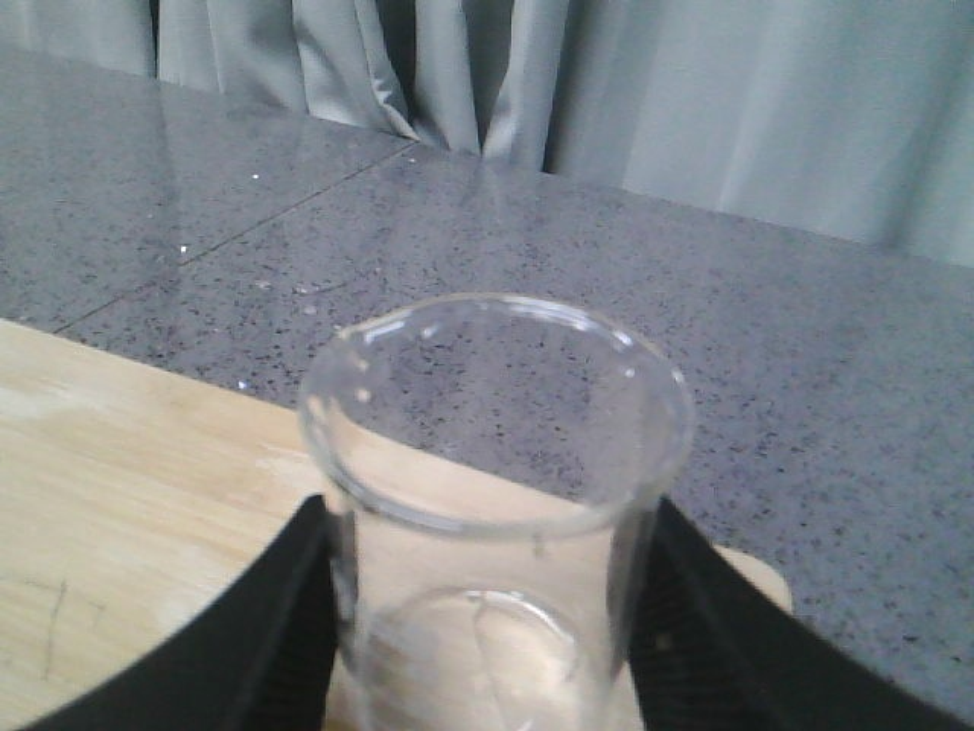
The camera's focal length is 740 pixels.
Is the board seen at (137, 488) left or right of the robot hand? left
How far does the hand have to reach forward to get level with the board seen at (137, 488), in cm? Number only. 3.7
